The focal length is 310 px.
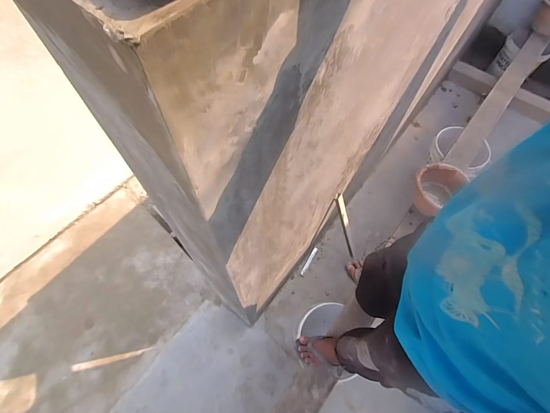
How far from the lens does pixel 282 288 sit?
1580mm

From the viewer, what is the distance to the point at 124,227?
1792 millimetres

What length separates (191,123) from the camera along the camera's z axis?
271mm

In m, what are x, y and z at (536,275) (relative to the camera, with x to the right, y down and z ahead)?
(0.178, 0.047, 0.209)

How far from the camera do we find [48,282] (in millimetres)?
1654

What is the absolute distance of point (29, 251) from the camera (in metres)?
1.78

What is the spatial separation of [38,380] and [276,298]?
1166mm

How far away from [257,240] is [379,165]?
1374mm

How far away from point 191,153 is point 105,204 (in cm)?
188.8

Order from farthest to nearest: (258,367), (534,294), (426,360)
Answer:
(258,367), (426,360), (534,294)

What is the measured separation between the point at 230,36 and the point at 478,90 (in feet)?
8.55

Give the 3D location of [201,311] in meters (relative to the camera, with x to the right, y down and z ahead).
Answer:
(-0.373, 0.530, 1.554)

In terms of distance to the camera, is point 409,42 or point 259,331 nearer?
point 409,42

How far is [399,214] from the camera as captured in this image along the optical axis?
6.026 feet

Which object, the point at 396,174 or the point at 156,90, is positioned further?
the point at 396,174

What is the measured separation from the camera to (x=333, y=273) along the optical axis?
1676 mm

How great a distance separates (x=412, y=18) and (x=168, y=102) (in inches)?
25.82

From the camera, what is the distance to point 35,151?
2069 millimetres

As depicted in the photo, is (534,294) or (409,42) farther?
(409,42)

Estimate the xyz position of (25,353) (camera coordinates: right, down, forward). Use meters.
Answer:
(-1.221, 0.720, 1.501)

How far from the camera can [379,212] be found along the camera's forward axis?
72.21 inches

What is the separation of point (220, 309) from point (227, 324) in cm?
8.5

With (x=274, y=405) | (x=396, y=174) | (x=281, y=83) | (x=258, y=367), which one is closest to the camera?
(x=281, y=83)
